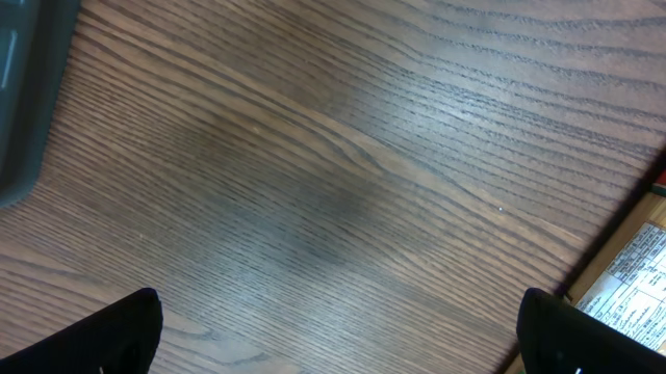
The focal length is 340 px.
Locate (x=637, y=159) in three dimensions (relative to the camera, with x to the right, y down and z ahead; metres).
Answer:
(0.170, -0.016, 0.188)

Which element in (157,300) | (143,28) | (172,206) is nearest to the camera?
(157,300)

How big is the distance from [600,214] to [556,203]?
0.03 m

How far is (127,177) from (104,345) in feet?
0.50

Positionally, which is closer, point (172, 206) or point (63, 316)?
point (172, 206)

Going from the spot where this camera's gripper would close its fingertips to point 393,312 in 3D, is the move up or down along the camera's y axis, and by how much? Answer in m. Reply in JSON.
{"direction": "down", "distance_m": 0.046}

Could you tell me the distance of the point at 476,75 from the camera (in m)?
0.18

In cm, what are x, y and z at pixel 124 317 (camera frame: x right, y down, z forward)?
(-4.9, 3.0, 7.8)

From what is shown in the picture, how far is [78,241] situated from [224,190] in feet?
0.34

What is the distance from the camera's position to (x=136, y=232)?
20.9cm

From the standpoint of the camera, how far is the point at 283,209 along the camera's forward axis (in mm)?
202

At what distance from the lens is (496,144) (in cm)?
18.9

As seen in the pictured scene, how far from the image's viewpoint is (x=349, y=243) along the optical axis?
0.21m

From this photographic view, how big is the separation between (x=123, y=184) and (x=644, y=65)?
0.30 metres

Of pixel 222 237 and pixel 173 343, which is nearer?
pixel 222 237

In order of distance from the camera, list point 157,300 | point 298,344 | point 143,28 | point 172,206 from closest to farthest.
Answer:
point 157,300 → point 143,28 → point 172,206 → point 298,344

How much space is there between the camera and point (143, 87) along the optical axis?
187mm

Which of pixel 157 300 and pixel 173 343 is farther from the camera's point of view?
pixel 173 343

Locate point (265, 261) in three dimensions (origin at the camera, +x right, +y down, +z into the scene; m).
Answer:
(-0.043, 0.046, 0.211)

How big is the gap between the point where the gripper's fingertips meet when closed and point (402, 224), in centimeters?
11.5

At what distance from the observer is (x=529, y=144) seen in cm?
18.8

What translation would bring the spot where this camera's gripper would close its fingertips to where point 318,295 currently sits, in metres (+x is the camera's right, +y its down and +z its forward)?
(-0.009, 0.035, 0.120)

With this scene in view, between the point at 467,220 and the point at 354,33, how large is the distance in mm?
124

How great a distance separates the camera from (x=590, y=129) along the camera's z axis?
185mm

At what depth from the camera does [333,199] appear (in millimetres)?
199

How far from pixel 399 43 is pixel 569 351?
0.15m

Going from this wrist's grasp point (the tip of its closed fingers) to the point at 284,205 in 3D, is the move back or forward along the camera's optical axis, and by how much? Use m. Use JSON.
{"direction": "forward", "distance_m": 0.106}
